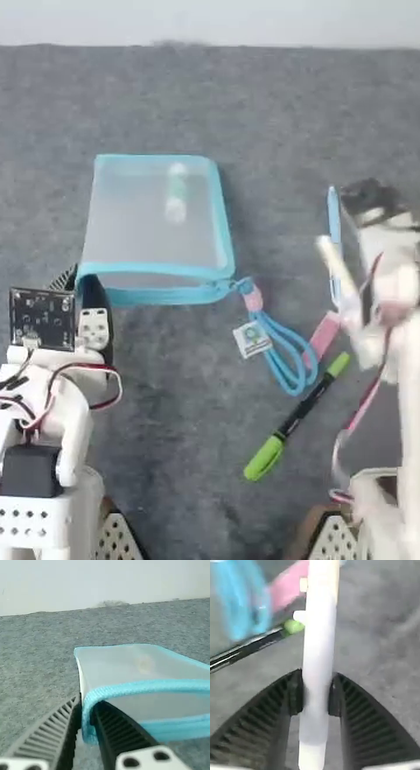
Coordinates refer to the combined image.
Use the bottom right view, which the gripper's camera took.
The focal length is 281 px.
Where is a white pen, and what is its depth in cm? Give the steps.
Position in the image: (324, 598)
Edges: (304, 629), (334, 631)
Apparent span = sqrt((334 - 304)^2 + (631 - 629)^2) = 30 px
Actual span ≈ 1.3 cm
Distance = focal length * actual span / apparent span = 281 * 1.3 / 30 = 12.2 cm
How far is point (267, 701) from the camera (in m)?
0.11
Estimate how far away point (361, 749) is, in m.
0.09
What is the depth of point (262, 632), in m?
0.20
